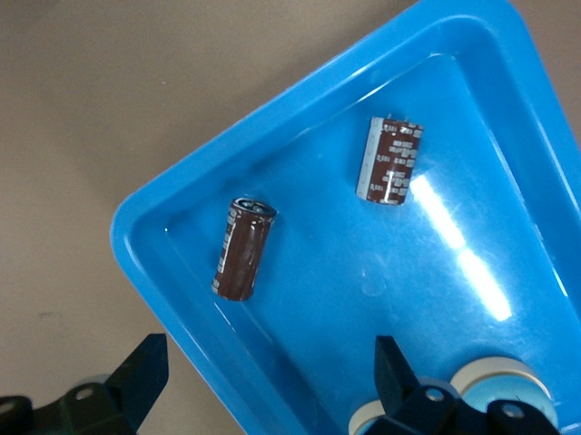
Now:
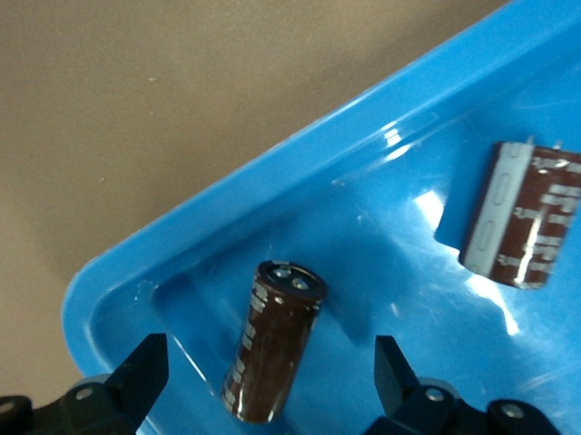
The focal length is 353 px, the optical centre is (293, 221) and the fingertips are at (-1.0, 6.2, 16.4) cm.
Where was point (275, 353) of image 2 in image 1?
[243, 252]
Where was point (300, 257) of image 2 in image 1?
[260, 196]
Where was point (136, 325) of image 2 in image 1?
[155, 242]
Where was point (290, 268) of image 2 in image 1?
[253, 203]
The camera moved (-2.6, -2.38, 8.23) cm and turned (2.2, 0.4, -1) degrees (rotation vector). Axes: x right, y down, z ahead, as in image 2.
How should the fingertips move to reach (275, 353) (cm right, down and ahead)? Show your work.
Match in image 1: (243, 252)
Lens distortion: small
Without the rotation = (243, 252) rotated by (-2.2, -0.4, 1) degrees = (240, 265)
Shift in y = 265 - 353 = -88 px
Pixels from centre = 265 - 221 = 44 px
Depth = (focal length * move down - pixels from centre * move ahead) / shift = (353 * (-2.38) - 44 * 8.23) / (-88) = (-840.14 - 362.12) / (-88) = -1202.26 / (-88) = 13.7 cm
Right of the camera = (x - centre x) * depth / focal length = (275 - 293) * 13.7 / 353 = -0.7 cm
Down from the camera = (y - centre y) * depth / focal length = (353 - 221) * 13.7 / 353 = 5.1 cm
From the fingertips = (right, down, depth) - fingertips = (-0.7, 5.1, 13.7) - (-1.0, 6.2, 16.4) = (0.3, -1.1, -2.7) cm
Between the fingers? maybe
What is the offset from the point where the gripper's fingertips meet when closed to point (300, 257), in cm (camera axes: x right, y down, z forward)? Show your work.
Match in image 1: (260, 196)
Lens distortion: small
Without the rotation = (260, 196) rotated by (-2.2, -0.4, 1) degrees = (258, 209)
Shift in y = 209 - 257 = -48 px
Pixels from centre = 209 - 221 = -12 px
Depth = (focal length * move down - pixels from centre * move ahead) / shift = (353 * (-2.38) - (-12) * 8.23) / (-48) = (-840.14 - (-98.76)) / (-48) = -741.38 / (-48) = 15.4 cm
Right of the camera = (x - centre x) * depth / focal length = (300 - 293) * 15.4 / 353 = 0.3 cm
Down from the camera = (y - centre y) * depth / focal length = (257 - 221) * 15.4 / 353 = 1.6 cm
From the fingertips = (right, down, depth) - fingertips = (0.3, 1.6, 15.4) - (-1.0, 6.2, 16.4) = (1.3, -4.6, -1.0) cm
Between the fingers? no
